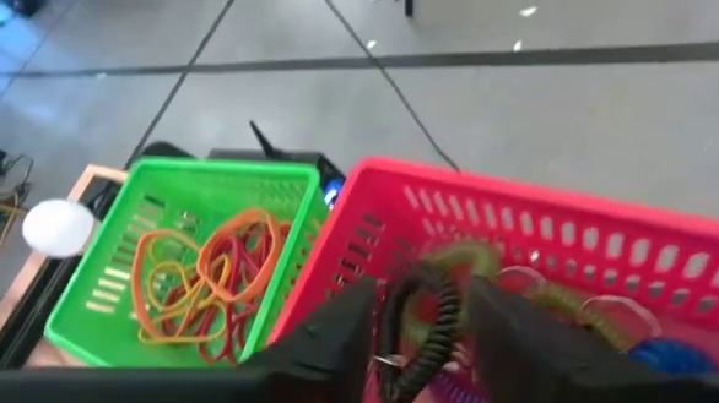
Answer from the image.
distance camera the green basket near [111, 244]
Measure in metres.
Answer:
0.236 m
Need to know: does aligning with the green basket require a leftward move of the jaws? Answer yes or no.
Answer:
yes
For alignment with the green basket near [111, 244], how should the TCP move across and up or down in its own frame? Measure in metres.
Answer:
0.177 m to the left; 0.040 m down
